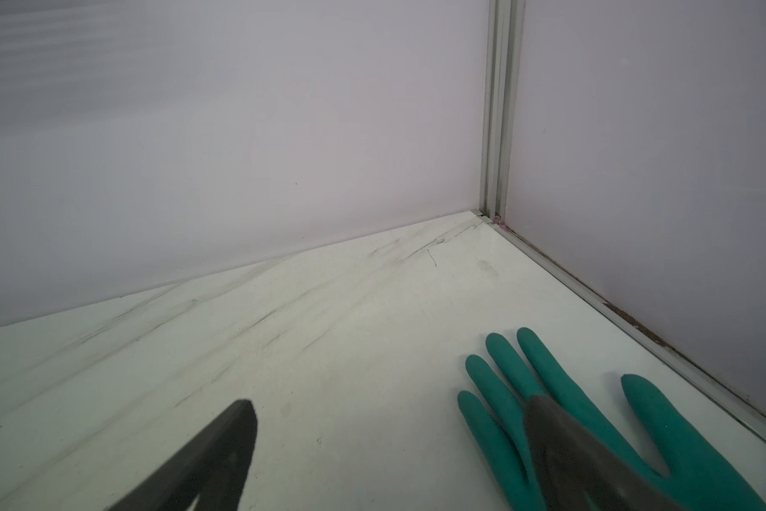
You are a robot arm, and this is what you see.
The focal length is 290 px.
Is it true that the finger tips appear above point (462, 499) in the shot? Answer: yes
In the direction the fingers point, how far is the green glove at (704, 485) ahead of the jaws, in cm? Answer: 1.7 centimetres
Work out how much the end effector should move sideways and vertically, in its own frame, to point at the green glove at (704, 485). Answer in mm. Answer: 158 millimetres to the right, 74 millimetres down
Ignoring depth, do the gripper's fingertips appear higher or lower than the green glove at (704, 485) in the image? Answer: higher
